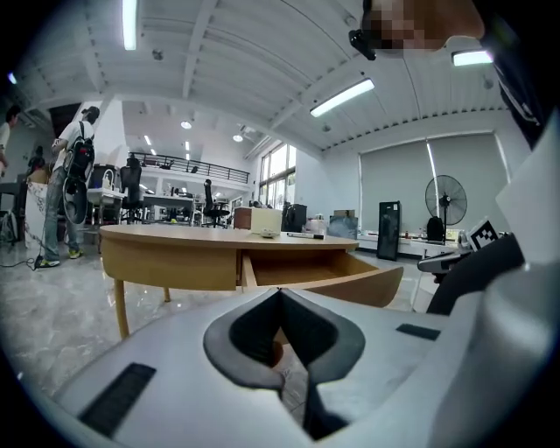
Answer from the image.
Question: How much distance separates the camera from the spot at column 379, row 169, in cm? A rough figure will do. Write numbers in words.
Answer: two hundred seventy-three centimetres

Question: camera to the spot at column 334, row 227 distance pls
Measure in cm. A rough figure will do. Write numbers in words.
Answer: two hundred ninety-five centimetres

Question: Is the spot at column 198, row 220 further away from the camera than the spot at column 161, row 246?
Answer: yes

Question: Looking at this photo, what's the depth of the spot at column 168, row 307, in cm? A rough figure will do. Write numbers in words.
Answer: seventy centimetres

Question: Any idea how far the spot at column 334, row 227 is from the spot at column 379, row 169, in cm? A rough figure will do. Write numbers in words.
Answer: one hundred ninety-three centimetres

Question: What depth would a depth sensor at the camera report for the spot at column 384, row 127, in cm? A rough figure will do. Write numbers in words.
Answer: two hundred twenty-three centimetres

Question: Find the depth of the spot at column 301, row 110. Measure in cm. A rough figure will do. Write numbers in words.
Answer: two hundred twenty-nine centimetres

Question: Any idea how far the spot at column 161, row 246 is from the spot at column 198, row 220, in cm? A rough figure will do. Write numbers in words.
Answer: four hundred seventy-seven centimetres

